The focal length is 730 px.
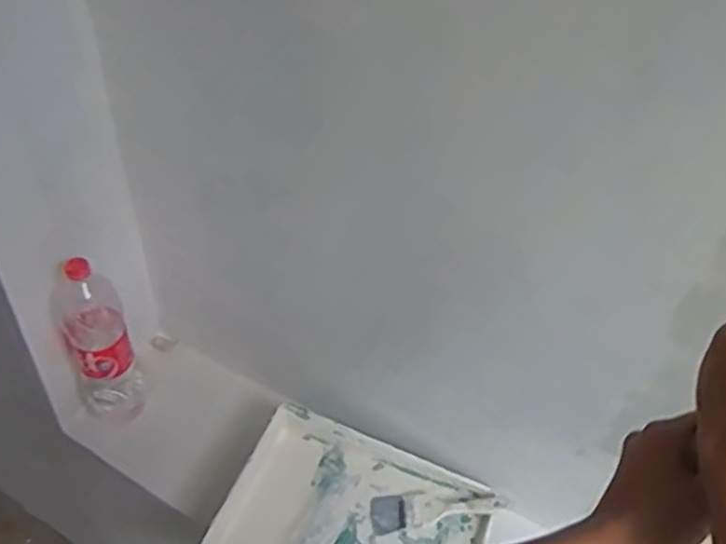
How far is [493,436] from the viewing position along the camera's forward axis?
90.5cm

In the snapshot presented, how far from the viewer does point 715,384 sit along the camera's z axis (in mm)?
416

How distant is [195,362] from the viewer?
1206 millimetres

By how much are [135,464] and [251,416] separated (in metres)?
0.205

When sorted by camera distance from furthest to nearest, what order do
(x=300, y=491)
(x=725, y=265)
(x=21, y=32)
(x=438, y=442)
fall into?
(x=300, y=491), (x=438, y=442), (x=21, y=32), (x=725, y=265)

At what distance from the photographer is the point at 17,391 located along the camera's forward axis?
1.574m

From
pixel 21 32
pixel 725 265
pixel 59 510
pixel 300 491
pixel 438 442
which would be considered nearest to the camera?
pixel 725 265

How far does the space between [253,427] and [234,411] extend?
1.77 inches

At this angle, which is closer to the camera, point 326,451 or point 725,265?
point 725,265

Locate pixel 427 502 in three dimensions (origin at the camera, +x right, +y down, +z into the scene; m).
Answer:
(0.091, 0.327, 1.039)

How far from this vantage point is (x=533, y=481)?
90.3cm

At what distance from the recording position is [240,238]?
111.9 centimetres

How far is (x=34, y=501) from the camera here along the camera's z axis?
1581mm

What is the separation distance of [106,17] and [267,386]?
557 millimetres

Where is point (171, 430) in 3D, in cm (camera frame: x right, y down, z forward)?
(-29.9, 24.7, 113.6)

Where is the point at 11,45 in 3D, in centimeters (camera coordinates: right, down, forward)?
(-40.7, -26.3, 84.2)

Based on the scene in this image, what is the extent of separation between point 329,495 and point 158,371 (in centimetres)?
37.8

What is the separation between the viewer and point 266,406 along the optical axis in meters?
1.092

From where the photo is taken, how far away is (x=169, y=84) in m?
0.974

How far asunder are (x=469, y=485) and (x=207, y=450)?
39.4 centimetres

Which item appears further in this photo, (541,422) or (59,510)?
(59,510)

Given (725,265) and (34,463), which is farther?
(34,463)

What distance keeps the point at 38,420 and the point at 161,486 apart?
63.4cm
